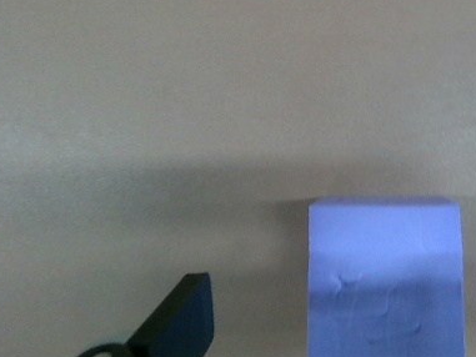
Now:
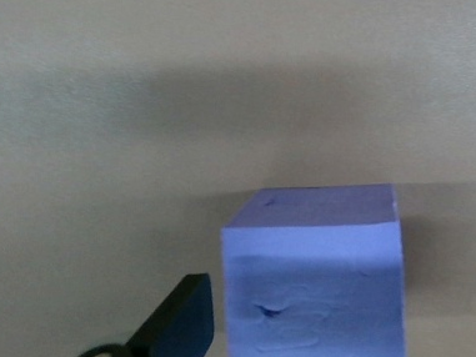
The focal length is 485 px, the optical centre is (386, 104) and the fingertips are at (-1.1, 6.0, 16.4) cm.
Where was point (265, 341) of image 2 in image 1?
[341, 310]
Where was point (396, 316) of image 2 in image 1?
[457, 291]
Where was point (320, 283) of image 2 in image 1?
[390, 258]
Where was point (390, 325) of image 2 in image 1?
[451, 298]
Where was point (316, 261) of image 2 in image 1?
[388, 238]
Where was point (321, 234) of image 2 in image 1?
[393, 214]
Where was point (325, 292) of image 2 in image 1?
[394, 266]
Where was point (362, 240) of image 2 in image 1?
[428, 219]
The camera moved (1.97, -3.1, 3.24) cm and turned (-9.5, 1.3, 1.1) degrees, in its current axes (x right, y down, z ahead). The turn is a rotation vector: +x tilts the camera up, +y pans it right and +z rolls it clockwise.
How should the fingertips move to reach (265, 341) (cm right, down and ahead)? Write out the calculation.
Same point in image 1: (341, 310)
Lens distortion: small
Without the rotation = (341, 310) rotated by (9.5, -1.3, -1.1) degrees = (336, 222)
Disparity in y = 222 − 341 = -119 px
Pixels from centre = 222 − 104 = 118 px
Depth = (focal length × move down − pixels from centre × move ahead) ÷ disparity = (485 × (-3.1) − 118 × 3.24) ÷ (-119) = (-1503.5 − 382.32) ÷ (-119) = -1885.82 ÷ (-119) = 15.8 cm
Right of the camera = (x − centre x) × depth ÷ focal length = (265 − 386) × 15.8 ÷ 485 = -3.9 cm
Down from the camera = (y − centre y) × depth ÷ focal length = (341 − 104) × 15.8 ÷ 485 = 7.7 cm
From the fingertips = (right, down, depth) − fingertips = (-3.9, 7.7, 15.8) − (-1.1, 6.0, 16.4) = (-2.8, 1.7, -0.6) cm
Between the fingers? maybe
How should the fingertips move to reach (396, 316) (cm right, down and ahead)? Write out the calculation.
Same point in image 1: (457, 291)
Lens distortion: small
Without the rotation = (457, 291) rotated by (9.5, -1.3, -1.1) degrees = (445, 202)
Disparity in y = 202 − 316 = -114 px
Pixels from centre = 202 − 104 = 98 px
Depth = (focal length × move down − pixels from centre × move ahead) ÷ disparity = (485 × (-3.1) − 98 × 3.24) ÷ (-114) = (-1503.5 − 317.52) ÷ (-114) = -1821.02 ÷ (-114) = 16.0 cm
Right of the camera = (x − centre x) × depth ÷ focal length = (396 − 386) × 16.0 ÷ 485 = 0.3 cm
Down from the camera = (y − centre y) × depth ÷ focal length = (316 − 104) × 16.0 ÷ 485 = 7.0 cm
From the fingertips = (right, down, depth) − fingertips = (0.3, 7.0, 16.0) − (-1.1, 6.0, 16.4) = (1.4, 1.0, -0.4) cm
Between the fingers? maybe
